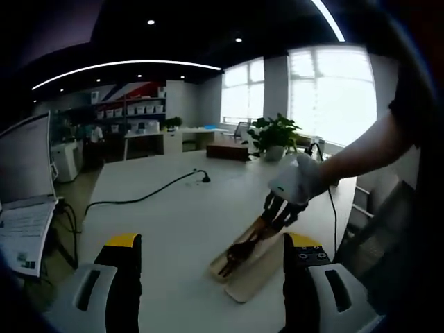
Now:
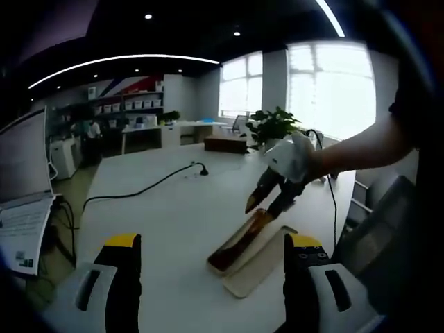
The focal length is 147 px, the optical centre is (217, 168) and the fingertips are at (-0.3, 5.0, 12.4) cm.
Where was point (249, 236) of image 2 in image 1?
[250, 243]
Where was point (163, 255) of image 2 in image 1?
[164, 261]
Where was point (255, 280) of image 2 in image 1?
[256, 286]
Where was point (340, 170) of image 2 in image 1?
[341, 177]
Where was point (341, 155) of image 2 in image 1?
[341, 164]
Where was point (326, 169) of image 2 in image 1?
[327, 181]
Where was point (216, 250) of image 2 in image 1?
[217, 257]
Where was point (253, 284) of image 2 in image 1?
[254, 290]
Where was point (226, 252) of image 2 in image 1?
[227, 259]
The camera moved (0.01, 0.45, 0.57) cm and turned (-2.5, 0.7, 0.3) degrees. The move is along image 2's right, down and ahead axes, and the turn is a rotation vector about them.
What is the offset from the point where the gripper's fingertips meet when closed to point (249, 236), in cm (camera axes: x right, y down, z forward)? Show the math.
Match in image 1: (250, 243)
Lens distortion: too large to triangulate
Estimated depth: about 32.7 cm
Right of the camera: about 7.8 cm
Down from the camera: about 16.5 cm
Offset = (right, down, depth) - fingertips = (7.8, 16.5, 32.7) - (-0.3, 5.0, 12.4) = (8.1, 11.5, 20.3) cm
Between the fingers? no
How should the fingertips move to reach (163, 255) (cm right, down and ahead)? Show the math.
Match in image 1: (164, 261)
Lens distortion: too large to triangulate
Estimated depth: about 26.6 cm
Right of the camera: about -11.9 cm
Down from the camera: about 19.1 cm
Offset = (right, down, depth) - fingertips = (-11.9, 19.1, 26.6) - (-0.3, 5.0, 12.4) = (-11.6, 14.1, 14.2) cm
Between the fingers? no
